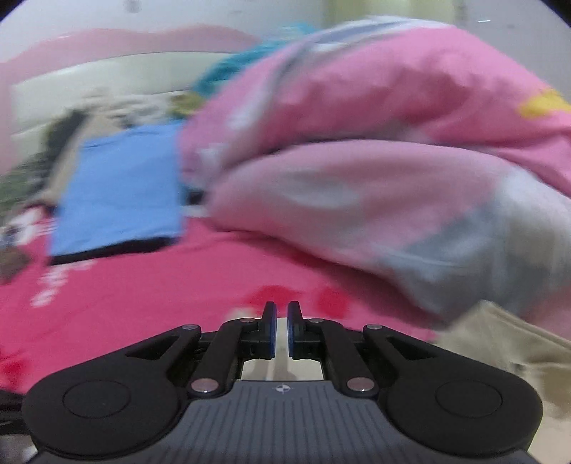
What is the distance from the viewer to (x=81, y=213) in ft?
1.13

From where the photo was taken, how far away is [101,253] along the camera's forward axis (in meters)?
0.32

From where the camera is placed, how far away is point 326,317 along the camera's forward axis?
0.26m

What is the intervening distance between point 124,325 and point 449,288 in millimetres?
314

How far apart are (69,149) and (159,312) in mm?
491

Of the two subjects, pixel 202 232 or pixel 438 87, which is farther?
pixel 202 232

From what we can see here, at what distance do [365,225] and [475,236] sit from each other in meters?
0.11

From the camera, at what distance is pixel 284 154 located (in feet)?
0.95

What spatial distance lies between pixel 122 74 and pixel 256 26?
883mm

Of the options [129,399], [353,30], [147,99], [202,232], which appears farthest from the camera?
[147,99]

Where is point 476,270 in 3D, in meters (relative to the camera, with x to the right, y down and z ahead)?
(0.171, 0.021, 0.191)

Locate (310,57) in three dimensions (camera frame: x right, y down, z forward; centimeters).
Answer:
(3.3, -22.3, 25.7)

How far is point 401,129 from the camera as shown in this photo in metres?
0.24

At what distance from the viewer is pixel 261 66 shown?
11.87 inches

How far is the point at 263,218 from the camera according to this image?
0.34 m

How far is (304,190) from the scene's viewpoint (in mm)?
281

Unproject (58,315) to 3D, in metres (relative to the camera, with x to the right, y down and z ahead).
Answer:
(-0.256, 0.079, 0.216)

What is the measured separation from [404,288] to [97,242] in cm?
40.1

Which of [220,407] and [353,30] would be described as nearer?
[220,407]

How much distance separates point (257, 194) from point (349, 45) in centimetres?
21.7

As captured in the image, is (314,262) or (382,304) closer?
(382,304)

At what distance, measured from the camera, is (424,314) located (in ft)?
0.83

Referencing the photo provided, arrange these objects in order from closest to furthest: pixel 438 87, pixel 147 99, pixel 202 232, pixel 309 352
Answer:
pixel 309 352 < pixel 438 87 < pixel 202 232 < pixel 147 99
